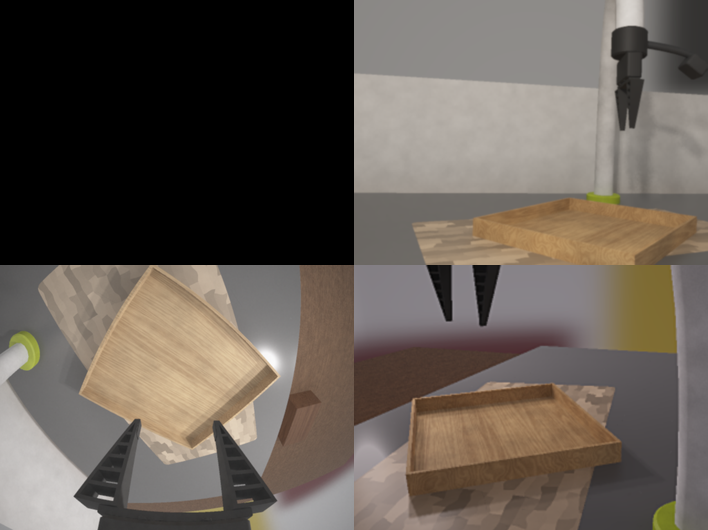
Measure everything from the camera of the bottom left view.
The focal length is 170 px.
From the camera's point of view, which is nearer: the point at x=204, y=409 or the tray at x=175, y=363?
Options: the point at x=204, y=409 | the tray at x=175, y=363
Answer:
the tray at x=175, y=363
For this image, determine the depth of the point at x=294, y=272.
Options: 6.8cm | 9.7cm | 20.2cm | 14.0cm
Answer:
20.2cm
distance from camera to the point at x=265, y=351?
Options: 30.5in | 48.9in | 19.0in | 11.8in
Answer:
11.8in
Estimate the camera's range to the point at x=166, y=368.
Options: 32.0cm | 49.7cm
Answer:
32.0cm
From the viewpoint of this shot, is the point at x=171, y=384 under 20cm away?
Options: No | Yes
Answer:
No
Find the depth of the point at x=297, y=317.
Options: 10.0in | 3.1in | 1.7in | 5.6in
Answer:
10.0in
